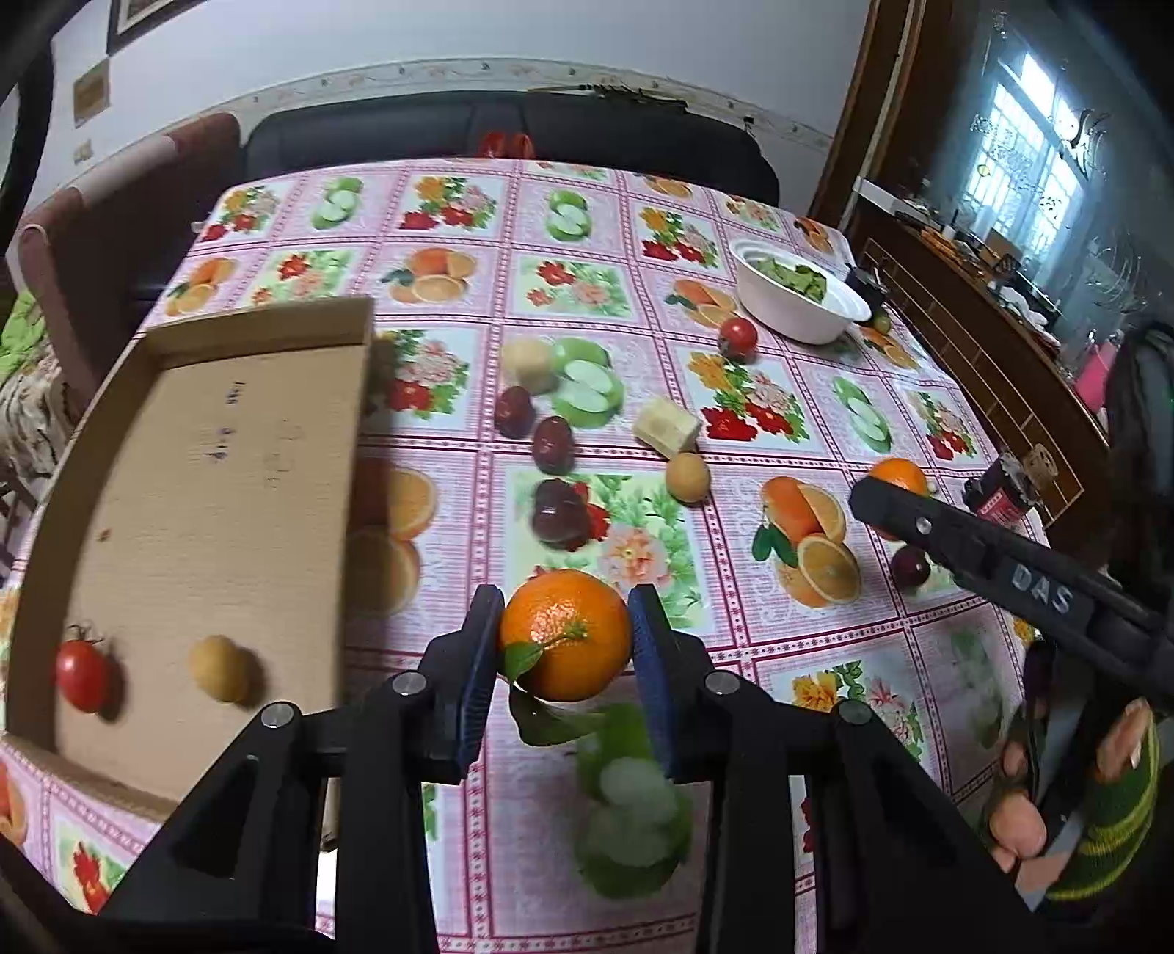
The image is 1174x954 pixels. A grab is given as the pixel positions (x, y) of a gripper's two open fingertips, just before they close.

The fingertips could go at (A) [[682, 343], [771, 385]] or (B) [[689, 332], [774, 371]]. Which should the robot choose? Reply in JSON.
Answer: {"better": "B", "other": "misses"}

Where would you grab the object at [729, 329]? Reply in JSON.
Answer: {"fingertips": [[701, 341], [762, 360]]}

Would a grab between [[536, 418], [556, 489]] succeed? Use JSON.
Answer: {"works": false, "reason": "blocked"}

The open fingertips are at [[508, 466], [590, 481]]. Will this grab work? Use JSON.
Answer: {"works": false, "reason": "slips"}

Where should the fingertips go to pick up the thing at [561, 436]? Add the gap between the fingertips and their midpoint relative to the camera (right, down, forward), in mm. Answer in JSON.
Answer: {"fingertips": [[513, 445], [591, 458]], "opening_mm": 44, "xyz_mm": [-7, -16, 246]}

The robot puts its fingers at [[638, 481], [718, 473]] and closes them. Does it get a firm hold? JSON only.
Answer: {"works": true}

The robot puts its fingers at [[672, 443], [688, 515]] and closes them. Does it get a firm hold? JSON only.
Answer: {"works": false, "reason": "blocked"}

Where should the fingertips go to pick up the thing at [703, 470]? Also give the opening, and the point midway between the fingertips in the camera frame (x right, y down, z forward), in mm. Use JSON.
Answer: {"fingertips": [[630, 494], [729, 474]], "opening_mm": 65, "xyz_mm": [65, 2, 243]}

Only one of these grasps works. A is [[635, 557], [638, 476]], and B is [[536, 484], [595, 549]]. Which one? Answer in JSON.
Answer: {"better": "B", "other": "misses"}

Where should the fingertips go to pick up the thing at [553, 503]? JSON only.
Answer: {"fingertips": [[506, 509], [610, 532]]}

